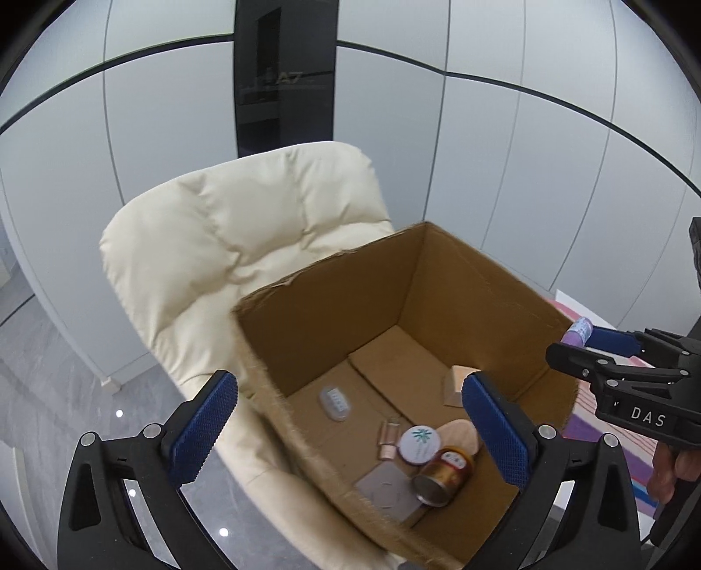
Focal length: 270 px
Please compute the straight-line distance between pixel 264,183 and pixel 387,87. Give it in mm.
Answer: About 898 millimetres.
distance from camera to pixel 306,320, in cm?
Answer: About 30.0 centimetres.
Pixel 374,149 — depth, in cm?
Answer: About 104.6 centimetres.
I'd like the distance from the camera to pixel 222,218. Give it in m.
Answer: About 0.356 metres.
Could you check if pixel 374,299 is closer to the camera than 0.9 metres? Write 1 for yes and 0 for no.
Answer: 1
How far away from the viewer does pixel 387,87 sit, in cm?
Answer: About 86.9 centimetres.
